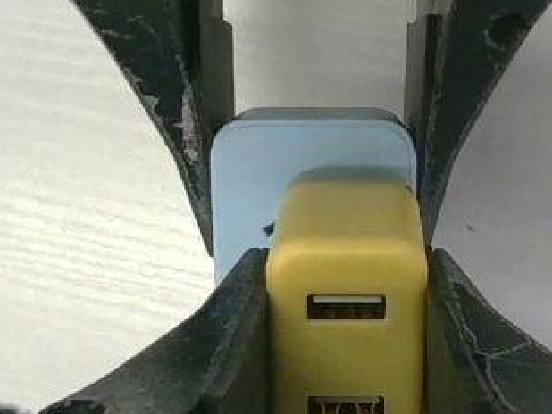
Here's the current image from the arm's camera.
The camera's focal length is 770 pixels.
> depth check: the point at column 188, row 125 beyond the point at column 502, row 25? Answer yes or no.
yes
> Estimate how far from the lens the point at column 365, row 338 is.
~12.3 centimeters
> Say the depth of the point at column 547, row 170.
~23.2 centimeters
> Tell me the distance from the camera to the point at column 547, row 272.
~23.5 centimeters
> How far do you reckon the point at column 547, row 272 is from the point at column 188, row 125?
~13.1 centimeters
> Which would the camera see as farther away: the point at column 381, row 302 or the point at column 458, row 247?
the point at column 458, row 247
